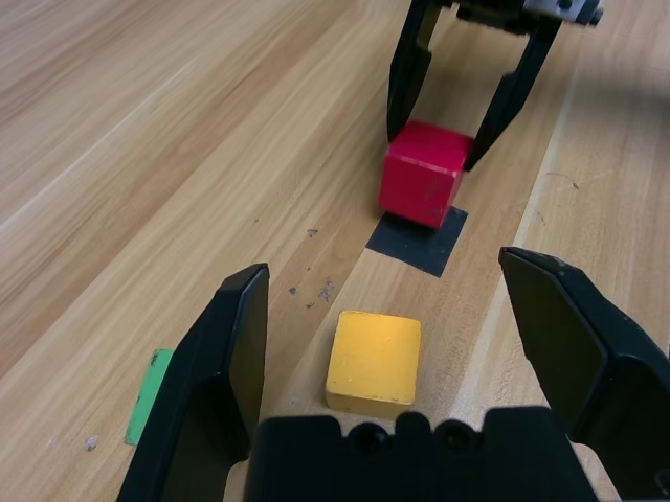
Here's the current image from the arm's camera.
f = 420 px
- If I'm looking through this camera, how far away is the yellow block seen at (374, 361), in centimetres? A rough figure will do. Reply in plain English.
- About 18 centimetres from the camera.
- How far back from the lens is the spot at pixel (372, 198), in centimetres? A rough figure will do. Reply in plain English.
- Looks like 28 centimetres.
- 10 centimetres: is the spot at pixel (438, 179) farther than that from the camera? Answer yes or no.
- Yes
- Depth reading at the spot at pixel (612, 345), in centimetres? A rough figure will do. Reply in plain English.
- I'd say 8 centimetres.
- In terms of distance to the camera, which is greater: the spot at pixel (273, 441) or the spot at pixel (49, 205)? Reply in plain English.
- The farther one is the spot at pixel (49, 205).
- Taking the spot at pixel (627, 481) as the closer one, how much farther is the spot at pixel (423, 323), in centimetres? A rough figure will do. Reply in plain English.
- Estimated 16 centimetres.
